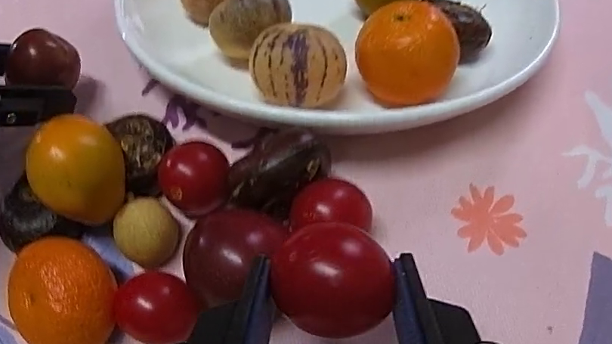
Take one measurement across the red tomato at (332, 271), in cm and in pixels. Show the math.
True size ~ 3.1 cm
Edge pixels: (332, 221), (332, 338)
Size in the image = 338 - 221 = 117 px
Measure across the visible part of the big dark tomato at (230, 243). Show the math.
True size ~ 3.4 cm
Edge pixels: (193, 289), (257, 211)
Size in the image = sqrt((257 - 193)**2 + (289 - 211)**2) = 101 px
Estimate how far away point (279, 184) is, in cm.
16.2
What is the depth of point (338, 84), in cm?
19.5
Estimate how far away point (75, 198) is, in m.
0.145
